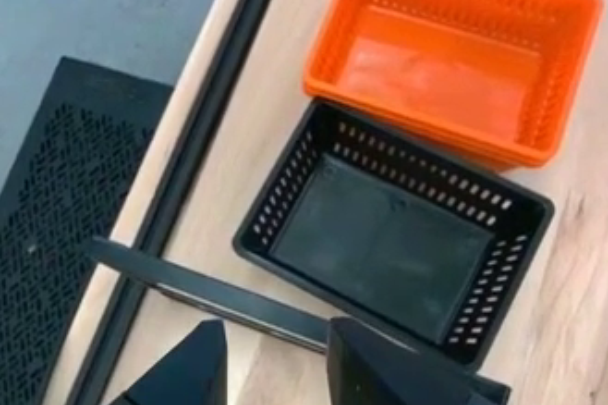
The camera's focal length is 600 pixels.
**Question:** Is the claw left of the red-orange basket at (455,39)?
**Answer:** Yes.

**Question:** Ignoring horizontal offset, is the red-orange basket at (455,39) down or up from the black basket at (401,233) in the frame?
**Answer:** Up.

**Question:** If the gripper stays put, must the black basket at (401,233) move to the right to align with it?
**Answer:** No.

